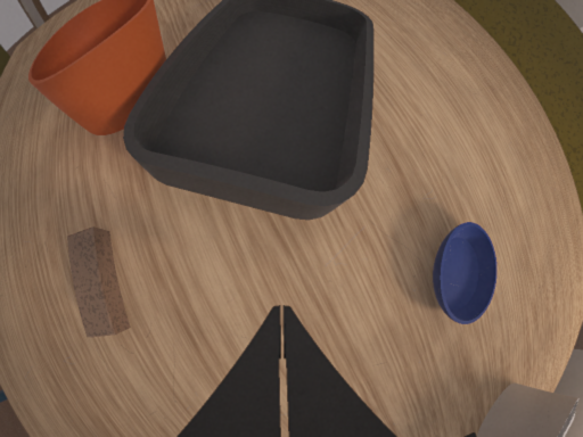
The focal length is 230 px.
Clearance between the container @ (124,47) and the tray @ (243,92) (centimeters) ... 0.9cm
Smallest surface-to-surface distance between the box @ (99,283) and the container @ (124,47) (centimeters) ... 7.2cm
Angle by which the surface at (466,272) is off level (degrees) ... 0 deg
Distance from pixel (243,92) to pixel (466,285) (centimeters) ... 22.1cm
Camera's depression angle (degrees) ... 76 deg
